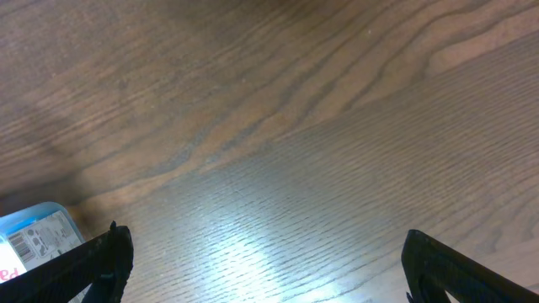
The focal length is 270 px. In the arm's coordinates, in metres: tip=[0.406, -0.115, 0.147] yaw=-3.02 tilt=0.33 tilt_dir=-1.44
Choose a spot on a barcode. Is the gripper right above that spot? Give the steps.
Barcode: pixel (23, 251)
Where the gripper would land: (268, 171)
Offset right in the image ≈ -0.187 m
Offset up in the image ≈ -0.054 m
Image right, in the arm's axes = (cos(yaw), sin(yaw)) = (cos(-3.02), sin(-3.02)) = (-0.993, -0.121)
Image up, in the arm's axes = (-sin(yaw), cos(yaw)) = (0.121, -0.993)
Move = offset right × image right + offset up × image up = -0.187 × (-0.993, -0.121) + (-0.054) × (0.121, -0.993) = (0.179, 0.076) m
New position = tip + move = (0.406, -0.115) + (0.179, 0.076) = (0.585, -0.039) m
Length of the move = √(0.179² + 0.076²) = 0.194 m
Lined up (within 0.02 m)? 0.194 ≥ 0.02, so no
